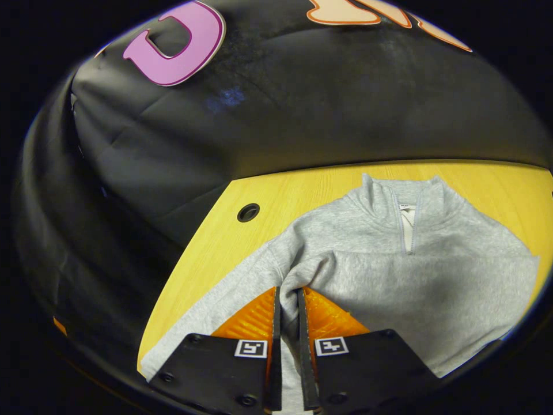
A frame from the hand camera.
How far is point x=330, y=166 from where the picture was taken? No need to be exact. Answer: 0.40 m
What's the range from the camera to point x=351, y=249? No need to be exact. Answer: 0.22 m
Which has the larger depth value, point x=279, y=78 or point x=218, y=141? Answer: Point x=218, y=141
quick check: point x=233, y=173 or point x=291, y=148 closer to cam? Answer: Point x=291, y=148
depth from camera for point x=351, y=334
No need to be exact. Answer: 0.07 m
